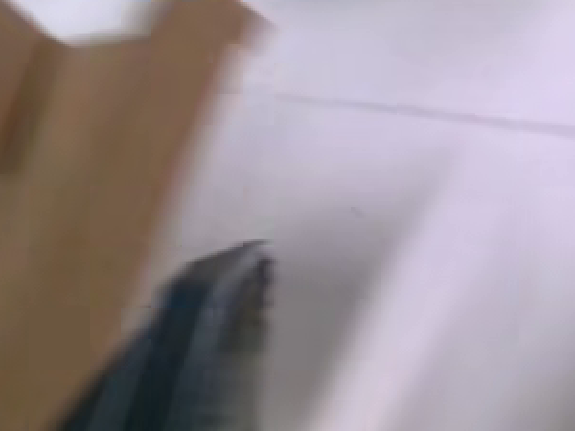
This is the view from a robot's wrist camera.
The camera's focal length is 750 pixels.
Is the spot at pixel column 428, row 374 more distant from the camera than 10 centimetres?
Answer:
yes
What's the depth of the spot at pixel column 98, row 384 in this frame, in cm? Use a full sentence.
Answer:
The distance from the camera to the spot at pixel column 98, row 384 is 7.1 centimetres.
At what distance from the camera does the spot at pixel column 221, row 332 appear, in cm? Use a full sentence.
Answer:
Relative to the camera, the spot at pixel column 221, row 332 sits at a depth of 7.5 centimetres.
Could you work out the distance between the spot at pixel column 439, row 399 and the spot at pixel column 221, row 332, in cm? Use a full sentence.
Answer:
Going straight from the spot at pixel column 439, row 399 to the spot at pixel column 221, row 332 covers 14.5 centimetres.
